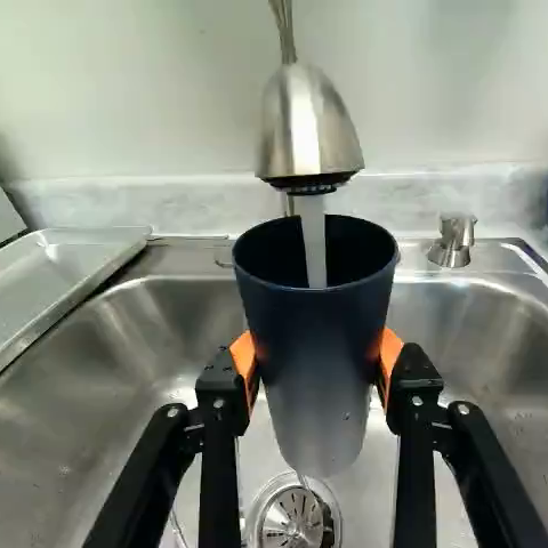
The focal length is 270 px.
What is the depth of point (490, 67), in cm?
33.2
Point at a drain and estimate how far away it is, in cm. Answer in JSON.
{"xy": [291, 520], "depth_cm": 32.5}
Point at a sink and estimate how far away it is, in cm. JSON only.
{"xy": [510, 378], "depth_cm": 32.8}
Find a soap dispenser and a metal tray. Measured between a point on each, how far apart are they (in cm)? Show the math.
Soap dispenser: at (453, 240), depth ≈ 33.8 cm
Metal tray: at (37, 291), depth ≈ 37.0 cm
Offset in the image plane ≈ 55.9 cm
Depth offset = 37.0 − 33.8 = 3.2 cm
Distance = √(offset in the image plane² + depth offset²) = √(55.9² + 3.2²) = 56.0 cm
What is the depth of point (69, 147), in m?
0.43
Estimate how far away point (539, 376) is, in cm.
28.9
